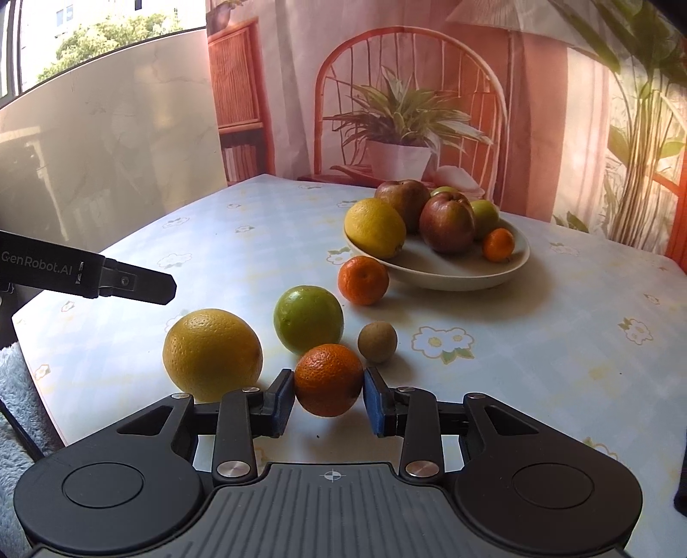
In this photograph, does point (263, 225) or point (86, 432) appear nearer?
point (86, 432)

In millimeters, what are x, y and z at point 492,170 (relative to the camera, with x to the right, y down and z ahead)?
(304, -242, 508)

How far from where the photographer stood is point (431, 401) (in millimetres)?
87

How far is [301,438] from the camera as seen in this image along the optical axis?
0.161 meters

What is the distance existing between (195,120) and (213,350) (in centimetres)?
101.9

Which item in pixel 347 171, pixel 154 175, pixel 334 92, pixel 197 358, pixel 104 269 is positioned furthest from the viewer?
pixel 154 175

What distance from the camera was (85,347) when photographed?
22.9 cm

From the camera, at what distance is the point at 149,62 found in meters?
0.685

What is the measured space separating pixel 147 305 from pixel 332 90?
1.856 feet

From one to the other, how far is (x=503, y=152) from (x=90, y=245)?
1.238 meters

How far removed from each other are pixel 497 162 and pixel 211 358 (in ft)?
1.897

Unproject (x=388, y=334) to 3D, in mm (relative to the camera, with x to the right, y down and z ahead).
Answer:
(37, 21, 195)

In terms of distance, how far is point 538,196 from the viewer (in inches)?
19.37

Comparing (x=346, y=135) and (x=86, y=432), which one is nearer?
(x=86, y=432)

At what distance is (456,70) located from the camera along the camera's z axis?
42.9cm

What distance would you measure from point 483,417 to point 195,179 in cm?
112.6

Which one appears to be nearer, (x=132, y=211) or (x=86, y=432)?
(x=86, y=432)

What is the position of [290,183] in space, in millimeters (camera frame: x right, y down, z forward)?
(-77, -228, 595)

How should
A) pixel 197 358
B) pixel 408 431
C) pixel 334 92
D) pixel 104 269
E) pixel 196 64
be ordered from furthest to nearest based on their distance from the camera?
1. pixel 196 64
2. pixel 334 92
3. pixel 197 358
4. pixel 104 269
5. pixel 408 431

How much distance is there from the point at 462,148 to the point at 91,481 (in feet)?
2.100

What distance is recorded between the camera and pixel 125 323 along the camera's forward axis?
0.837ft

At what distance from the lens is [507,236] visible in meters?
0.275

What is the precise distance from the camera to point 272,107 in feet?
2.153
